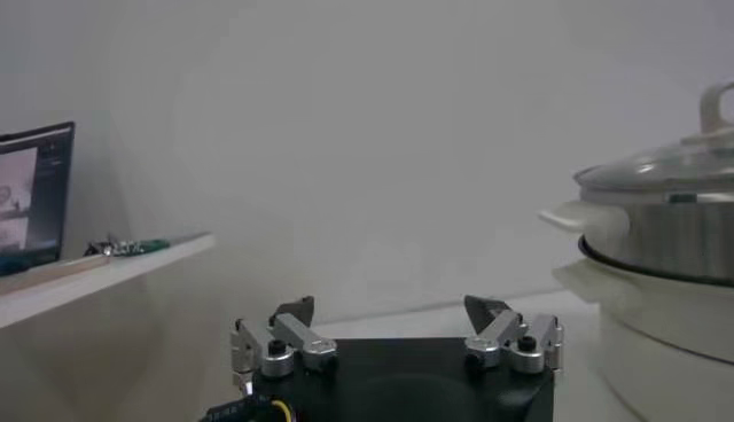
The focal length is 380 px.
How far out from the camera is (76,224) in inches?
28.77

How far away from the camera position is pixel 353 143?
25.80 inches

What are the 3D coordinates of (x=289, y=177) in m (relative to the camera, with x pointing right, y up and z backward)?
(-0.145, 0.067, -0.675)

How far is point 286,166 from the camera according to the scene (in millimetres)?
673

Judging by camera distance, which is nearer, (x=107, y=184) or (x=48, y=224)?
(x=48, y=224)

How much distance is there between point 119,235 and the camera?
725 mm

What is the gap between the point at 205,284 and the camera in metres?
0.723

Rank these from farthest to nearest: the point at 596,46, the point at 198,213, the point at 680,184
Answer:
the point at 198,213, the point at 596,46, the point at 680,184

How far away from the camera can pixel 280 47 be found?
2.108ft

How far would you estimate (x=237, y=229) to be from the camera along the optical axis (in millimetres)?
700

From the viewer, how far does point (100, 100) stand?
687 millimetres

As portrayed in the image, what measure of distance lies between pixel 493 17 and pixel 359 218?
1.304 feet

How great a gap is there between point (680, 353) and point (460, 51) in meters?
0.511

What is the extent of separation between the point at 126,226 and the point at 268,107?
36.5cm

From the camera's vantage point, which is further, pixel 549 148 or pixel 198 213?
pixel 198 213

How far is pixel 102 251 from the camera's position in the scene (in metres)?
0.495

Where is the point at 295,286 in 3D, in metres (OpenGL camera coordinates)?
(-0.141, -0.134, -0.707)

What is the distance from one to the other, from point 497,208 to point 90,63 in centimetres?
77.5

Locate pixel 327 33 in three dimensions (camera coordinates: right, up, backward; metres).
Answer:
(-0.073, 0.304, -0.632)

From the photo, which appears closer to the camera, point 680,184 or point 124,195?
point 680,184

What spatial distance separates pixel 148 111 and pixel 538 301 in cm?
76.0

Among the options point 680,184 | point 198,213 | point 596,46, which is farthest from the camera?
point 198,213

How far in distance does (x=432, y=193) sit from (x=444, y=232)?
0.072 m
